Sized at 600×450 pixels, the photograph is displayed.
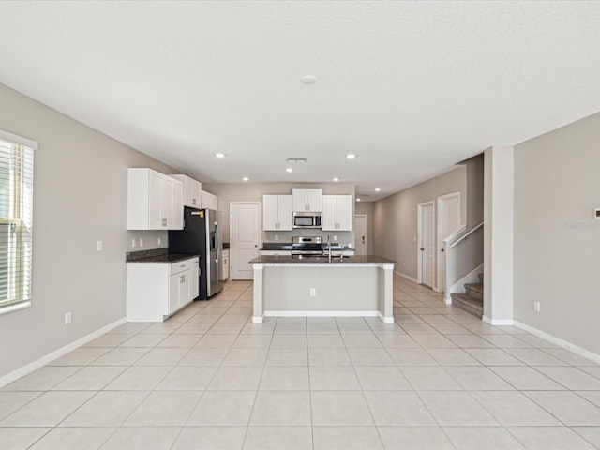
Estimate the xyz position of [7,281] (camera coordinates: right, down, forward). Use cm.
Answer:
(-249, 48, 258)

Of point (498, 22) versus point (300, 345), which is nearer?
point (498, 22)

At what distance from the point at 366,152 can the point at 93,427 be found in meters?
4.27

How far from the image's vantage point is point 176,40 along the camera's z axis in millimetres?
1909

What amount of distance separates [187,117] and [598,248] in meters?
4.39

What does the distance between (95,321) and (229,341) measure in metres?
1.66

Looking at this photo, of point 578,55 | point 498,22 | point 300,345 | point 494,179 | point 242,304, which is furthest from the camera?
point 242,304

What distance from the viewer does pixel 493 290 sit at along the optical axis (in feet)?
13.9

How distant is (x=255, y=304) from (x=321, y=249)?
10.9 ft

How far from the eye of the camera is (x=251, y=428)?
79.4 inches

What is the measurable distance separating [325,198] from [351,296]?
10.5 ft

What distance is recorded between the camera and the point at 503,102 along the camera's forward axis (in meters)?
2.79

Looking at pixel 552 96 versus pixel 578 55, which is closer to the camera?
pixel 578 55

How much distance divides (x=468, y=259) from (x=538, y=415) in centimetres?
383

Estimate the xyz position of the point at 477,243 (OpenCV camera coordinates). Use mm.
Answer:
(3311, 341, 5664)

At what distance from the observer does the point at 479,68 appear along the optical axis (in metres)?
2.21

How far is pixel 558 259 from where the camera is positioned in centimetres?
348

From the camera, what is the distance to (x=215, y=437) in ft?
6.35

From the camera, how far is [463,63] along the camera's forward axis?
2135 millimetres

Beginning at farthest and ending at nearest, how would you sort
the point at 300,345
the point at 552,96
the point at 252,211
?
the point at 252,211 > the point at 300,345 > the point at 552,96

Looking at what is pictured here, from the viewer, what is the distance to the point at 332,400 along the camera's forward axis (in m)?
2.35

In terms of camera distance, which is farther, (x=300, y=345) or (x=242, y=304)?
(x=242, y=304)

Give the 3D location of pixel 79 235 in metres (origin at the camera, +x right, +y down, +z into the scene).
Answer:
(-2.48, 0.12, 3.41)
